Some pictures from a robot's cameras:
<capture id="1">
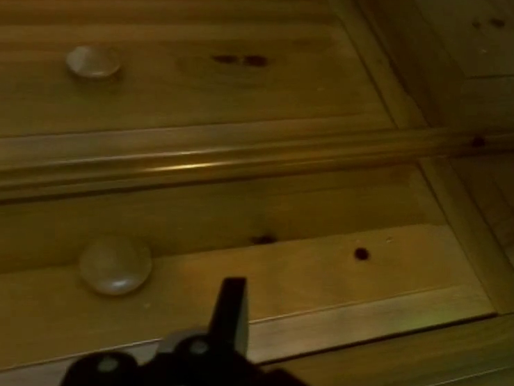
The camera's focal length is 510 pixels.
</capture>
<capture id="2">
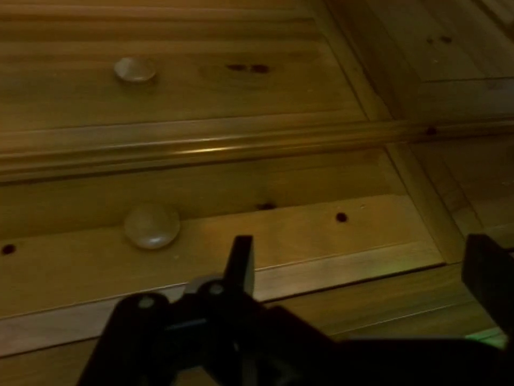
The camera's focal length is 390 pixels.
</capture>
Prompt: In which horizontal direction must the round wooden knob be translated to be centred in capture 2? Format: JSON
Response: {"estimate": "right"}

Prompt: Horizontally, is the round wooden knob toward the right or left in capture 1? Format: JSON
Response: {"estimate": "left"}

